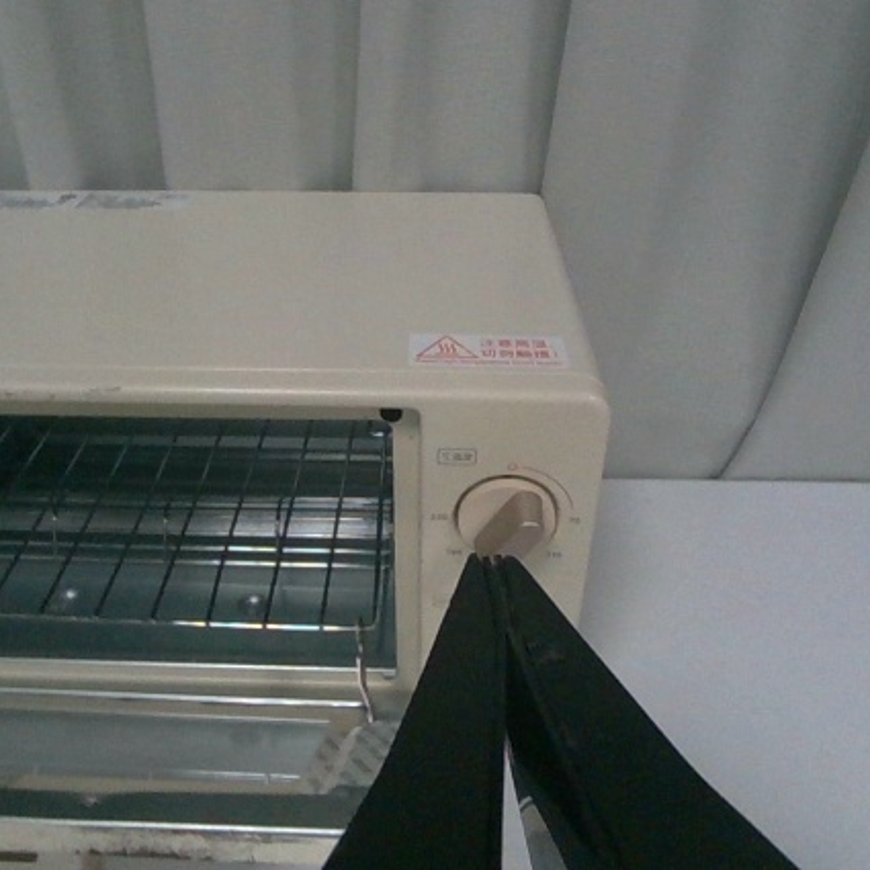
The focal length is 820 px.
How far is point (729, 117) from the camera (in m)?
0.411
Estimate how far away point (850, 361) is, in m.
0.473
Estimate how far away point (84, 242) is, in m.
0.383
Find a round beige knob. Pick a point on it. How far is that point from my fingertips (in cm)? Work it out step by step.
Where the fingertips would meet: at (458, 571), depth ≈ 10.0 cm
Round beige knob: at (504, 512), depth ≈ 28.5 cm
Forward = object depth − fingertip depth = 28.5 − 10.0 = 18.5 cm
Right of the fingertips ≈ 3.1 cm
Down from the fingertips ≈ 2.1 cm
Distance = √(forward² + right² + down²) = √(18.5² + 3.1² + 2.1²) = 18.9 cm
